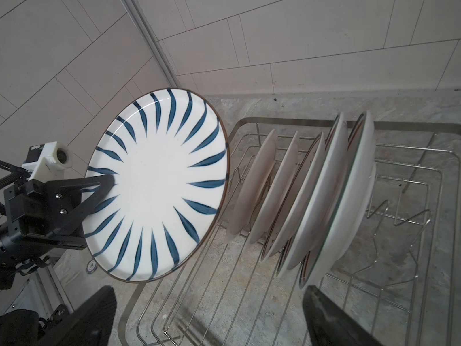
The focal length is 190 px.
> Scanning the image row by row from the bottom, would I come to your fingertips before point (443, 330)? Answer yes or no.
No.
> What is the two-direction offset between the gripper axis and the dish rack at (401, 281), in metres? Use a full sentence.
In the gripper's frame, pointing the fingers straight at the dish rack at (401, 281) calls for a shift of 0.257 metres right and 0.133 metres down.
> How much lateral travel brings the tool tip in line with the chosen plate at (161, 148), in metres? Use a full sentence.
Measured left/right from the fingertips, the chosen plate at (161, 148) sits 0.055 metres left.
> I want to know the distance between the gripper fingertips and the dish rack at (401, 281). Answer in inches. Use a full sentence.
The gap from the gripper tips to the dish rack at (401, 281) is around 12.3 inches.
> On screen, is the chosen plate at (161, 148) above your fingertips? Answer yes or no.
Yes.
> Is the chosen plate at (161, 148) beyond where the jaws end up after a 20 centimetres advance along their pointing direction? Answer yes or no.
no
